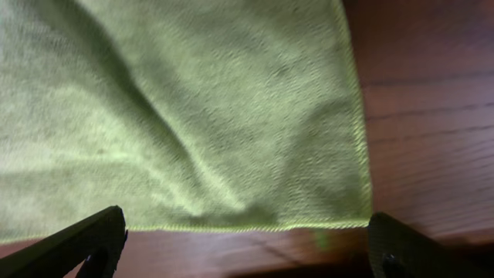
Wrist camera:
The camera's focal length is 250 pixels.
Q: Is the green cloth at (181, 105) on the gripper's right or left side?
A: Left
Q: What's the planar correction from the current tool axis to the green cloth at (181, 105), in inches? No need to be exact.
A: Left 2 inches, then up 1 inch
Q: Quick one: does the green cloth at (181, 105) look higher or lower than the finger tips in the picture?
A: Higher
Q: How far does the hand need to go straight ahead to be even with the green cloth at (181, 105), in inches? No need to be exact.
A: 3 inches
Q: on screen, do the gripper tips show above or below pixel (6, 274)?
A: Above
